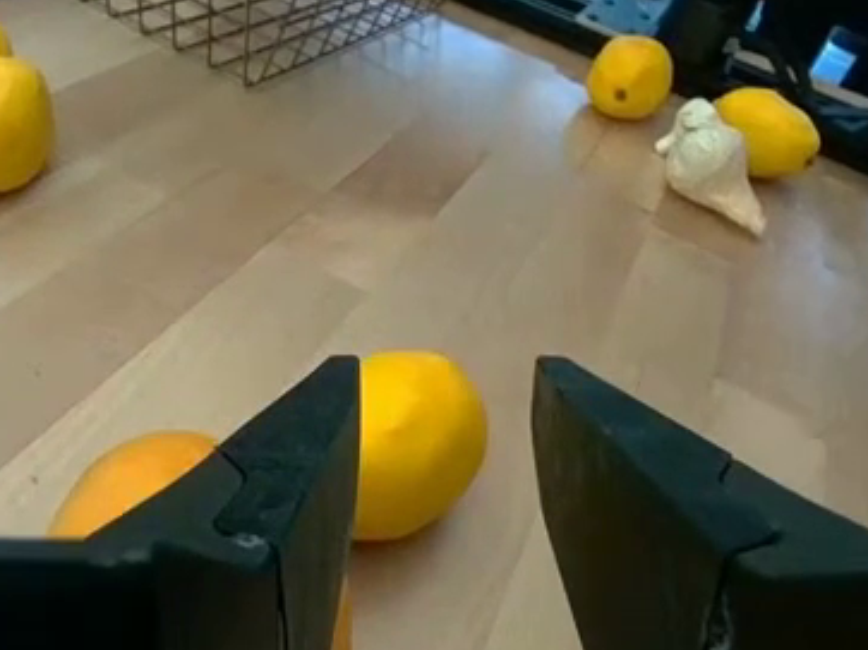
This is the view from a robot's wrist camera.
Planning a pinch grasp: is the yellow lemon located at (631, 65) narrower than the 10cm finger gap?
yes

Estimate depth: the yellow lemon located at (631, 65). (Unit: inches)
It's roughly 18.7in from the lens.

